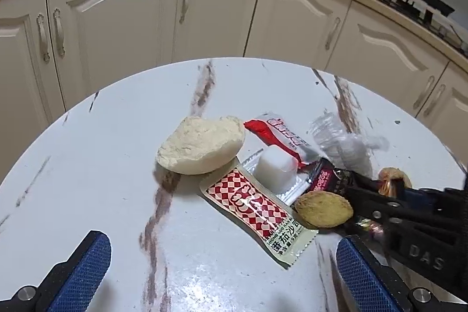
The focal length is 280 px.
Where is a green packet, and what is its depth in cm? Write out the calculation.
Location: (230, 187)
Opposite edges: (214, 172), (302, 251)
Apparent size = √((302 − 214)² + (251 − 172)²) = 118 px
Real size ≈ 8.8 cm
Depth = focal length × real size / apparent size = 280 × 8.8 / 118 = 20.9 cm
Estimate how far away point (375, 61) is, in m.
0.863
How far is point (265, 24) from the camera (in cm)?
110.7
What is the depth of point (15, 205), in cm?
16.9
